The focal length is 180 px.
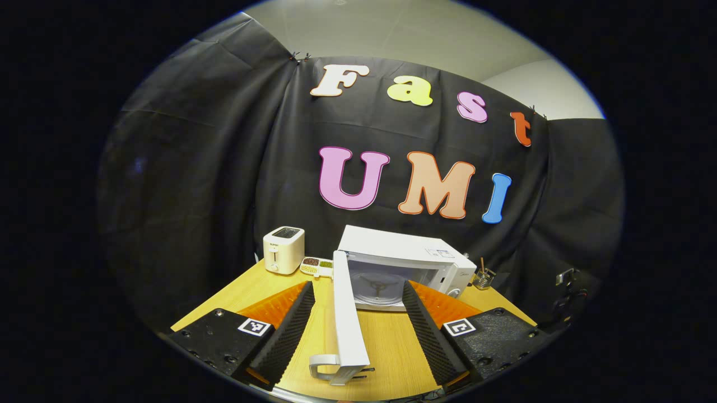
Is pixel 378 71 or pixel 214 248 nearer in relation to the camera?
pixel 214 248

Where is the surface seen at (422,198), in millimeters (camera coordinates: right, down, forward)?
(279, -30, 752)

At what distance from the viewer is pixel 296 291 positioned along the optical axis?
0.122 meters

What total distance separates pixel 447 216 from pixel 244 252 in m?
0.997

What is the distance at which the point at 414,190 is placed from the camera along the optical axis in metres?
0.746

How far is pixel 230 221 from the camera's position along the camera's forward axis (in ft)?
2.062

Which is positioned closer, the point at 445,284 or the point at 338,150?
the point at 445,284

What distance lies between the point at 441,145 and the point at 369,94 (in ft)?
1.482

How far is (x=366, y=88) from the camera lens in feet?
2.405

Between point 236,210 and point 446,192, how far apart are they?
0.944 m

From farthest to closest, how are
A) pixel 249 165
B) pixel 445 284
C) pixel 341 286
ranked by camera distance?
pixel 249 165 → pixel 445 284 → pixel 341 286

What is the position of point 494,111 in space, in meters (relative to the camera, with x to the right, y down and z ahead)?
(0.814, -0.639, 0.692)

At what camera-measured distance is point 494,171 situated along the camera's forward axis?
28.53 inches

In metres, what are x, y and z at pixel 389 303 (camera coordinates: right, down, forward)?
(0.094, 0.340, 0.462)

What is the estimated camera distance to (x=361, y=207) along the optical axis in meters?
0.781

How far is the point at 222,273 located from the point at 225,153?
23.09 inches

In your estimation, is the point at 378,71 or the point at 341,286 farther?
the point at 378,71

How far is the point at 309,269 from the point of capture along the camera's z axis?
2.098 ft

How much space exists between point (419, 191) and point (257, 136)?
79.0 centimetres

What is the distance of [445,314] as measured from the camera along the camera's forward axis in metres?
0.084

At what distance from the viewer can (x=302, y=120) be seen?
751 mm

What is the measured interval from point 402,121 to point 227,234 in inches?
38.50

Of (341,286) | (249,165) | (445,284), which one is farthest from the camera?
(249,165)
